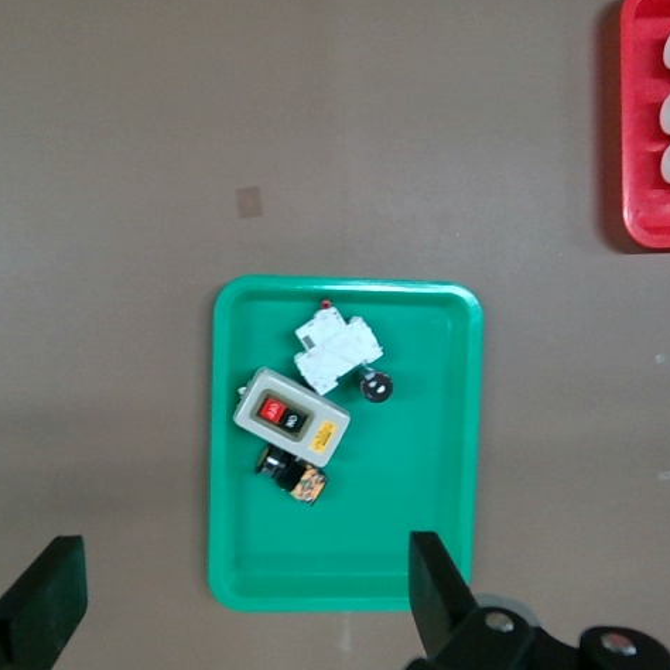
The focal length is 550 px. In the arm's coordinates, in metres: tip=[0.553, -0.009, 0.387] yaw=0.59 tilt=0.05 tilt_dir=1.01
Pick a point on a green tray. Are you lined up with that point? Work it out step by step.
Green tray: pixel (400, 471)
Spot straight below the gripper: (255, 380)
Offset right in the picture: about 0.147 m
Offset up in the picture: about -0.106 m
Picture right, in the arm's axes = (cos(yaw), sin(yaw)) = (cos(0.59), sin(0.59)) = (0.831, 0.556)
Picture up, in the arm's axes = (-sin(yaw), cos(yaw)) = (-0.556, 0.831)
Move = offset right * picture right + offset up * picture up = 0.147 * (0.831, 0.556) + (-0.106) * (-0.556, 0.831) = (0.181, -0.006) m
Goal = tip + move = (0.553, -0.009) + (0.181, -0.006) = (0.734, -0.015) m
Distance to move = sqrt(0.181^2 + (-0.006)^2) = 0.181 m
Lined up (within 0.02 m)? 0.181 >= 0.02, so no
